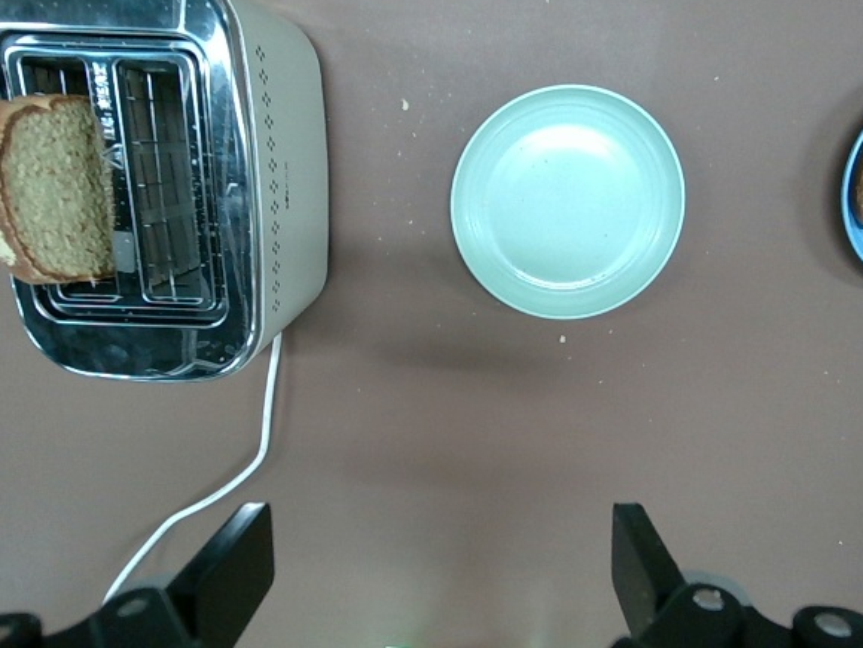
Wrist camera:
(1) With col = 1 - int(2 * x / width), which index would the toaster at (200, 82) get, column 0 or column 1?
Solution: Column 1.
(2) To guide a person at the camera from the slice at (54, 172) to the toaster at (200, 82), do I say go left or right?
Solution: Right.
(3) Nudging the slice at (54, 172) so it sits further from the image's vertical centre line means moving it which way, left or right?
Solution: Left.
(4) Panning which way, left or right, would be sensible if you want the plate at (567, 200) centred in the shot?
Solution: Right.
